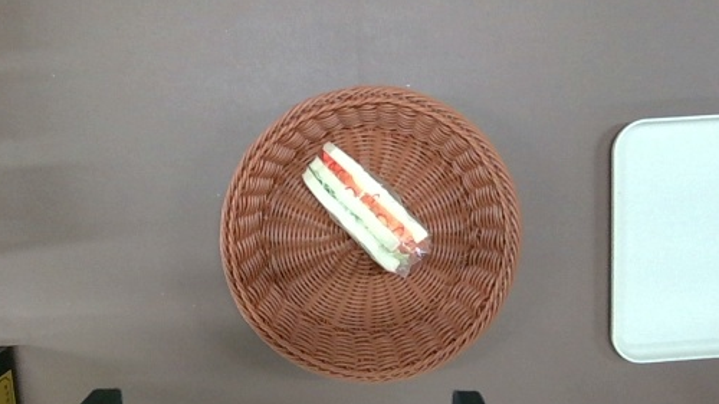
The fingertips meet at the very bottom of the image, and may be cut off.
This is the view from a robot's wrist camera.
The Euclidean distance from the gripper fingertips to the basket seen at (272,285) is 42.6 cm.
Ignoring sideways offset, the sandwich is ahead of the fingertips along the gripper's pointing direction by 33.9 cm.
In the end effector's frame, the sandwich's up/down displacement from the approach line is 0.8 cm up.
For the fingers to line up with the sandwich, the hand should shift 4.1 cm to the right.
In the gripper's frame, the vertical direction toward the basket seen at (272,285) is down.
